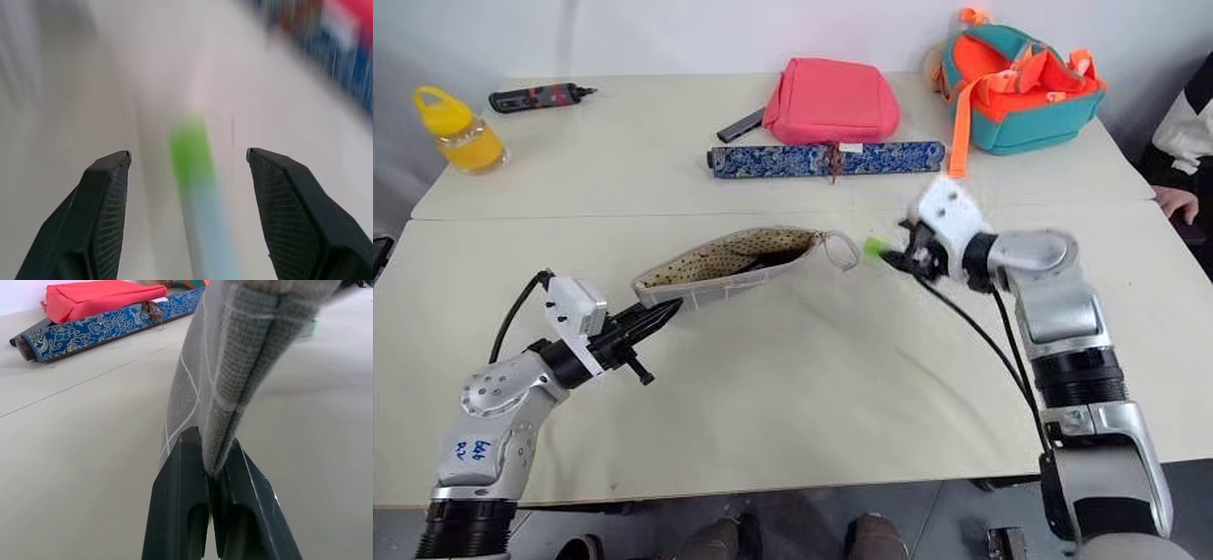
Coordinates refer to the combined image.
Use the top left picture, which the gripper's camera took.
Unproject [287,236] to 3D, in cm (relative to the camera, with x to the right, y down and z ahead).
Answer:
(2.5, 2.4, 7.2)

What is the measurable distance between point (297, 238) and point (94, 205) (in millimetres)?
48

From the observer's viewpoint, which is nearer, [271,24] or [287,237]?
[287,237]

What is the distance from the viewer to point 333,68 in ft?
0.858

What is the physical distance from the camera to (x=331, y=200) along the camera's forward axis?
0.066 metres

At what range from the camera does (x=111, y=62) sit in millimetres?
181

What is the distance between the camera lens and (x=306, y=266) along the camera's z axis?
0.064 meters

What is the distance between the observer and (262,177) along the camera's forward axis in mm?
90

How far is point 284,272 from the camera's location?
74mm

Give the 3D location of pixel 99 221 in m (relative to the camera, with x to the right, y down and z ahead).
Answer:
(-0.020, 0.018, 0.063)

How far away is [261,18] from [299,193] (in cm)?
23.6

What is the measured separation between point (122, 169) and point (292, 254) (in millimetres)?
52

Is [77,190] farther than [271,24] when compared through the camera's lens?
No

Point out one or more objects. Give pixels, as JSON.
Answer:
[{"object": "green marker", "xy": [198, 193]}]

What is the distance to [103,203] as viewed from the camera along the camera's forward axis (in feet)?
0.221

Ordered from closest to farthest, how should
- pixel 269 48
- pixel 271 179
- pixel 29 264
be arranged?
pixel 29 264
pixel 271 179
pixel 269 48

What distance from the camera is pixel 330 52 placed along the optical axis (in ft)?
0.847

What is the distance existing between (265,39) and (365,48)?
0.088 meters
